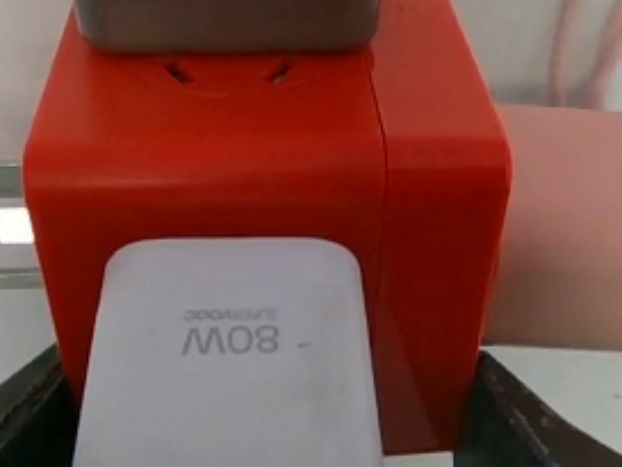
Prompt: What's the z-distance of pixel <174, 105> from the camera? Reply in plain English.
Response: Somewhere near 11.2cm.

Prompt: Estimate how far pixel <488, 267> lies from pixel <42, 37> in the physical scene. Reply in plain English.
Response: roughly 9.6cm

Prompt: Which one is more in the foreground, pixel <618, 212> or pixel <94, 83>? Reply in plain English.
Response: pixel <94, 83>

